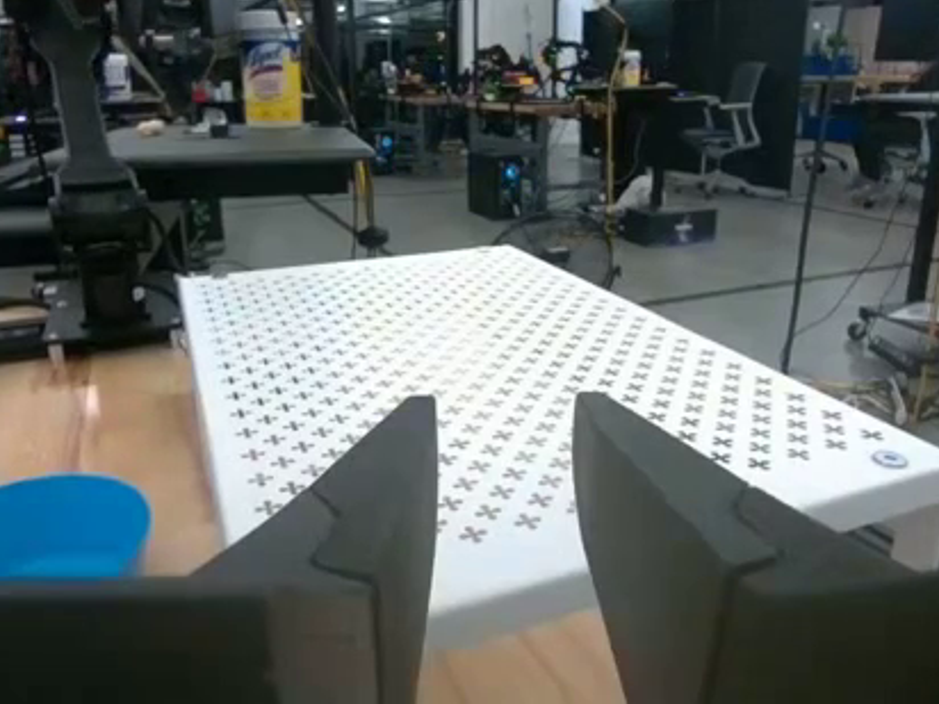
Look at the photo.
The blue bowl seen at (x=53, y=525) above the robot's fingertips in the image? no
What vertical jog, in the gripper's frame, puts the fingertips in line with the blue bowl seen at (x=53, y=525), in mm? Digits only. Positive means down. 197
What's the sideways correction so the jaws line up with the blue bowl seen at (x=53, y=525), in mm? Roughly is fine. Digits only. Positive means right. -220
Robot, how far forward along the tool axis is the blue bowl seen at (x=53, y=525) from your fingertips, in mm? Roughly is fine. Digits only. 231
